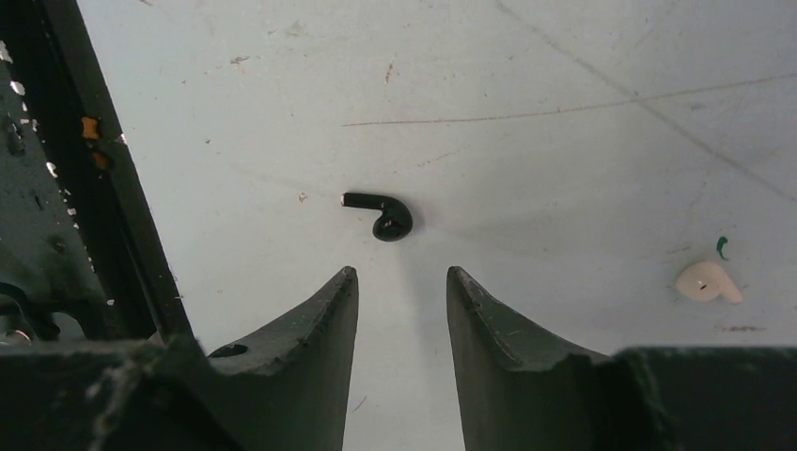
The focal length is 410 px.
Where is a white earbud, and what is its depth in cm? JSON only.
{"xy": [704, 282], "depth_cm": 17.0}
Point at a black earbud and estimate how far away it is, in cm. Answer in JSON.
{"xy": [394, 223], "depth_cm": 17.2}
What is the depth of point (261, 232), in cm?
18.2
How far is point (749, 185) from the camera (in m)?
0.164
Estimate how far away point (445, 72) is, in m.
0.153
